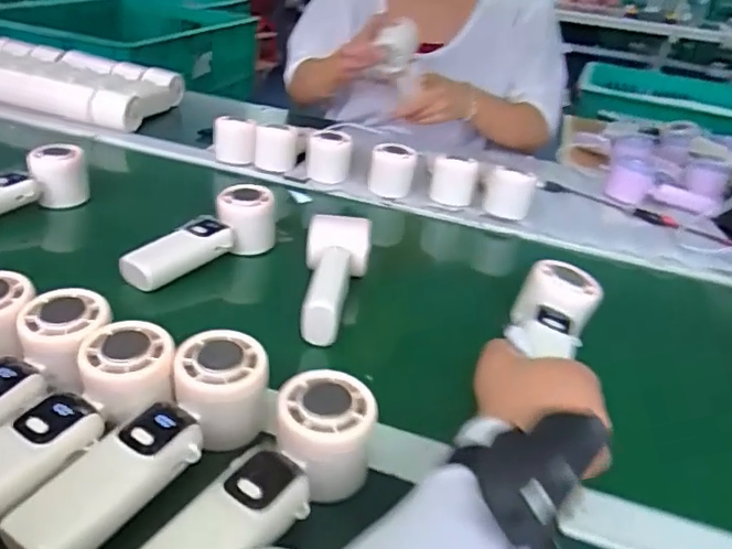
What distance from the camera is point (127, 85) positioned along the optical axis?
40.02 inches

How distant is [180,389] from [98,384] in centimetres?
4.7

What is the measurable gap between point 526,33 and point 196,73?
2.747 ft

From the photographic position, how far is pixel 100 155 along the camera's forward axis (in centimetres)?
90.4

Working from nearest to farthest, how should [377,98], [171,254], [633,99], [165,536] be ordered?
[165,536]
[171,254]
[377,98]
[633,99]

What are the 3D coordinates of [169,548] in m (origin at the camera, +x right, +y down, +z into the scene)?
(-0.092, 0.128, 0.288)

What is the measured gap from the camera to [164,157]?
858mm

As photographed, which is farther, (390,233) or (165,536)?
(390,233)

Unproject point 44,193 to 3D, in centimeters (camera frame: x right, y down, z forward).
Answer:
(-34.3, -8.7, 64.7)

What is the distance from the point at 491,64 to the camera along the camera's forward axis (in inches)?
41.83

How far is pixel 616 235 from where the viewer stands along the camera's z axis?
2.543 ft

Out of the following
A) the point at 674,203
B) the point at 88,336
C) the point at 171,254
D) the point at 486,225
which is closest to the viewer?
the point at 88,336

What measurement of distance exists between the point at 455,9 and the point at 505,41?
19.8 centimetres

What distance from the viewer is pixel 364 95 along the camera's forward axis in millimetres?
1079

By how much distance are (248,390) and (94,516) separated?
104 mm

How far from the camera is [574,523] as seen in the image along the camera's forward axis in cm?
37.7

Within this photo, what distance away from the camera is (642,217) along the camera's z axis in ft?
2.767

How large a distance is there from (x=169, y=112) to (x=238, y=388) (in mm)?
783

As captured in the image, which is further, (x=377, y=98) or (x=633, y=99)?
(x=633, y=99)

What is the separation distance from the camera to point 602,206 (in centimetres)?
85.4

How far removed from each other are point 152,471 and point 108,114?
2.342 ft

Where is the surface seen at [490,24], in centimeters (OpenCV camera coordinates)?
(19.1, -38.7, 99.0)
